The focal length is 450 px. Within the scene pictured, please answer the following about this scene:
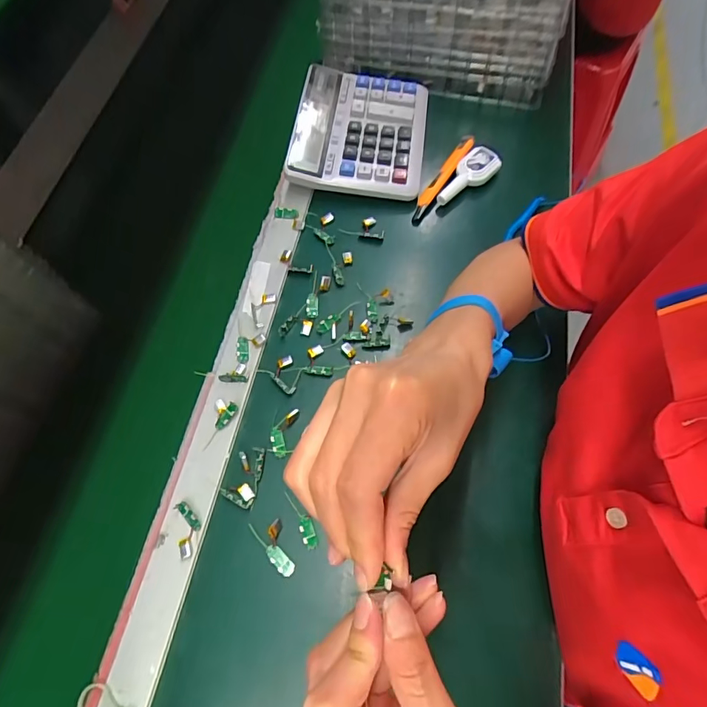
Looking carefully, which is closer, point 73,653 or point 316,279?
point 316,279

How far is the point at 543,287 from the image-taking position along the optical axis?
35.8 cm

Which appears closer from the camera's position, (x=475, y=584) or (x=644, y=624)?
(x=644, y=624)

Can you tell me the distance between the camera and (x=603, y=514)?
278 mm

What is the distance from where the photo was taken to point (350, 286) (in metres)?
0.488

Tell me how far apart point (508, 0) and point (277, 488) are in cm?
55.6

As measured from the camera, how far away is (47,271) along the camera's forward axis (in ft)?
1.403

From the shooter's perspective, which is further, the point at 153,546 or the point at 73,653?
the point at 73,653

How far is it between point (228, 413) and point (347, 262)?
0.668ft

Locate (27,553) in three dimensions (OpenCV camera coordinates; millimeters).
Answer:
(-410, 252, 568)

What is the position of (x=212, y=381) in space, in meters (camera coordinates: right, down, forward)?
(-0.140, 0.028, 0.450)

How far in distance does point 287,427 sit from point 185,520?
0.389 ft

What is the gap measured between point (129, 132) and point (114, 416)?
52.9 centimetres

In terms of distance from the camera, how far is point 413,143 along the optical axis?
0.531m

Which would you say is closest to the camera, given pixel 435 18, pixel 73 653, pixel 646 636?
pixel 646 636

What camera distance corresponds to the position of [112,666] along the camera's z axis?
0.357 meters

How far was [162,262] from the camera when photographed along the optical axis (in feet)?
3.737

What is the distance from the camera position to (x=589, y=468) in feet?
0.969

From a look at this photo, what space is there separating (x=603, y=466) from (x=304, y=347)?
0.283 m

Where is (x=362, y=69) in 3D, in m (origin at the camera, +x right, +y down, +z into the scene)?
(0.011, -0.373, 0.593)

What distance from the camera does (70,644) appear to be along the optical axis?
60.1 cm

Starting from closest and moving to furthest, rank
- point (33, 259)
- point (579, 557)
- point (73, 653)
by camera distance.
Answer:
point (579, 557), point (33, 259), point (73, 653)

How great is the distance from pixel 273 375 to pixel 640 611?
0.329 meters
